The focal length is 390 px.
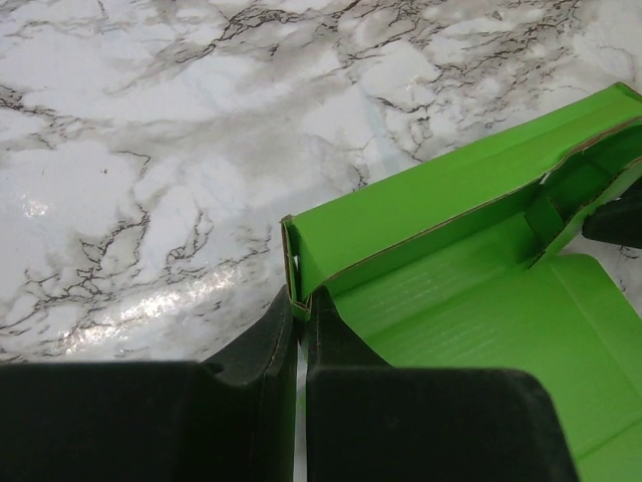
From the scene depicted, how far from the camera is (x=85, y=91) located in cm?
18.2

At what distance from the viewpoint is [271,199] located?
0.19m

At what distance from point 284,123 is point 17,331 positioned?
0.15 metres

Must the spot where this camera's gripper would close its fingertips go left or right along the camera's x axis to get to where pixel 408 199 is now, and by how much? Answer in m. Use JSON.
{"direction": "right", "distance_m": 0.031}

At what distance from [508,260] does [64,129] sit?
0.707 ft

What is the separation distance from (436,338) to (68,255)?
16.6 cm

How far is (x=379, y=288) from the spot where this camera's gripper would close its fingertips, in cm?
4.4

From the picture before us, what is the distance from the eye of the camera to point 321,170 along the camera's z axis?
0.631 feet

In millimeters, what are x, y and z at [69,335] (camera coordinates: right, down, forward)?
(-107, 38, 163)

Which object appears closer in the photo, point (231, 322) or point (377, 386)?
point (377, 386)

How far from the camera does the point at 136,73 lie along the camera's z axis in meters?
0.19

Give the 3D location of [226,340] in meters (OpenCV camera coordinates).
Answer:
(-0.043, 0.042, 0.172)

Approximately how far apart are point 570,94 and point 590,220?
112 mm

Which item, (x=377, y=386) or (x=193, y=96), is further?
(x=193, y=96)

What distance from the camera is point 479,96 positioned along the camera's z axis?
0.21 metres

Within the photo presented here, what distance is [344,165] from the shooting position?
0.638ft

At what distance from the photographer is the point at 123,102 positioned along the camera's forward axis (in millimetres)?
183

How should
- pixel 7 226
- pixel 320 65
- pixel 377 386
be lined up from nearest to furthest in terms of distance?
pixel 377 386
pixel 7 226
pixel 320 65

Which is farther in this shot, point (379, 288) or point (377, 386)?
point (379, 288)

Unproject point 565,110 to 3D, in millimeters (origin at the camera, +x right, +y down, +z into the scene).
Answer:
(78, -44, 126)

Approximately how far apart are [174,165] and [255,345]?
4.87 inches

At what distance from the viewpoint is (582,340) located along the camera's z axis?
0.18 m

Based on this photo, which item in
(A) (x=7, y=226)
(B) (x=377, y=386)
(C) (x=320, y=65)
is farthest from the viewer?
(C) (x=320, y=65)

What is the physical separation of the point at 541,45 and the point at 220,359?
250 mm

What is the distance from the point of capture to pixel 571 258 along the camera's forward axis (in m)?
0.19

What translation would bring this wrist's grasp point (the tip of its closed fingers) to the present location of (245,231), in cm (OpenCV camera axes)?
(-3.0, -2.5, 3.2)

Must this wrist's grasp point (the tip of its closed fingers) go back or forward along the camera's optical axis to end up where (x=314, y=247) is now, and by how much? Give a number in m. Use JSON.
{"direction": "back", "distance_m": 0.045}
